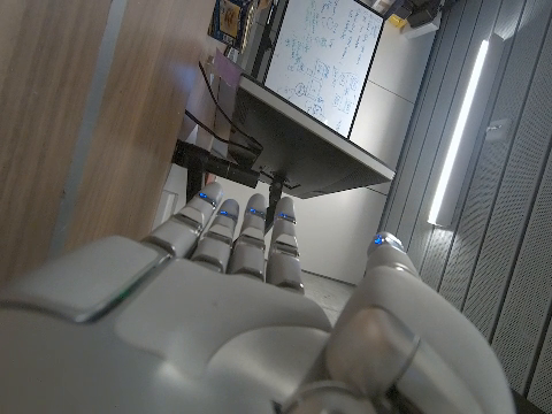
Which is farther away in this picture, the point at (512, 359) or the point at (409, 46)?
The point at (409, 46), it's more distant.
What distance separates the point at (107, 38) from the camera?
I'd estimate 21 cm.
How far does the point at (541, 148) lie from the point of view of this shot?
Somewhere near 123 cm.
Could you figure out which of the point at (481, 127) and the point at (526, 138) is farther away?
The point at (481, 127) is more distant.
